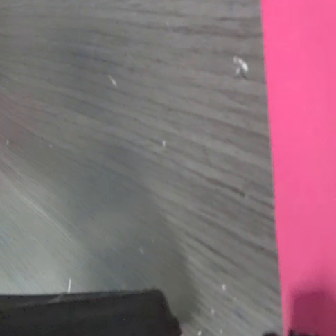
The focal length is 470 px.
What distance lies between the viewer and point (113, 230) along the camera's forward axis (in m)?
0.17

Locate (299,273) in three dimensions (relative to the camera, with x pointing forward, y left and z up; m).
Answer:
(0.090, -0.026, -0.019)

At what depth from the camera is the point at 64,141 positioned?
0.20m

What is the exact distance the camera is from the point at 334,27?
69 millimetres

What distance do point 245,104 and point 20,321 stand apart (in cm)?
6.8

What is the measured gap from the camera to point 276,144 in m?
0.09

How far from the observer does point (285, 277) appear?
94mm

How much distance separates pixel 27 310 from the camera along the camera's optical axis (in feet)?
0.41

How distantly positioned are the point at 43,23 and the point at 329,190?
0.14 meters

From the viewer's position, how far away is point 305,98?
7.9 centimetres

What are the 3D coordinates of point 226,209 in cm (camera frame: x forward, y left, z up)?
(11.2, -1.4, -0.9)

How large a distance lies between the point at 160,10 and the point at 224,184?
4.3cm

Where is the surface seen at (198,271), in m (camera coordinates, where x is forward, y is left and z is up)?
(0.129, -0.009, -0.025)

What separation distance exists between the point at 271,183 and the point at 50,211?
0.15 m

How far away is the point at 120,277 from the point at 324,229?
10.4cm

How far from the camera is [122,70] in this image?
5.53 inches

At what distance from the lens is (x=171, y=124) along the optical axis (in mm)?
124
